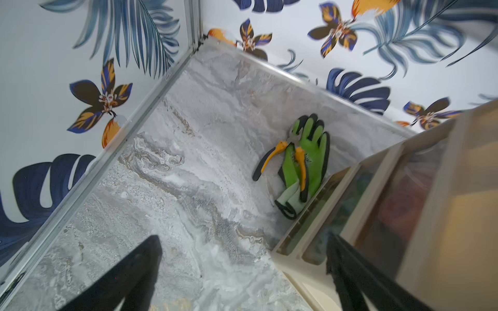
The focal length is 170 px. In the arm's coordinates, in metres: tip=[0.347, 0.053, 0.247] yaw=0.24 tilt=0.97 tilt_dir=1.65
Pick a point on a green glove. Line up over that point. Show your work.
Green glove: pixel (309, 160)
Going straight down, the gripper lands at: (214, 245)
Gap right in the picture: about 0.195 m
Gap up in the picture: about 0.154 m
Picture right, in the arm's axes = (cos(yaw), sin(yaw)) = (cos(0.24), sin(0.24)) = (0.971, 0.238)
Picture up, in the arm's axes = (-sin(yaw), cos(yaw)) = (-0.238, 0.971)
Move = gap right * picture right + gap up * picture up = 0.195 * (0.971, 0.238) + 0.154 * (-0.238, 0.971) = (0.153, 0.196) m
Goal = tip + move = (0.347, 0.053) + (0.153, 0.196) = (0.500, 0.249) m
Length of the move = sqrt(0.153^2 + 0.196^2) = 0.249 m
Lined up before the move (within 0.02 m)? 0.249 >= 0.02, so no
